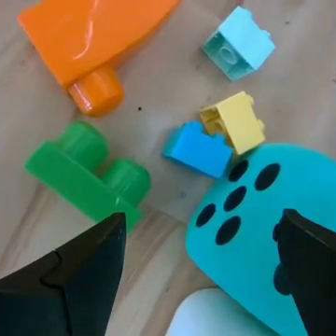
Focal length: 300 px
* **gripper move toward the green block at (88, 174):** Left 5 centimetres; up 0 centimetres; forward 5 centimetres
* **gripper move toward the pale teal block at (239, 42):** Right 3 centimetres; up 7 centimetres; forward 9 centimetres
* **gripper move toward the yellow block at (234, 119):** Right 2 centimetres; up 2 centimetres; forward 7 centimetres
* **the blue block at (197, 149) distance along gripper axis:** 6 centimetres
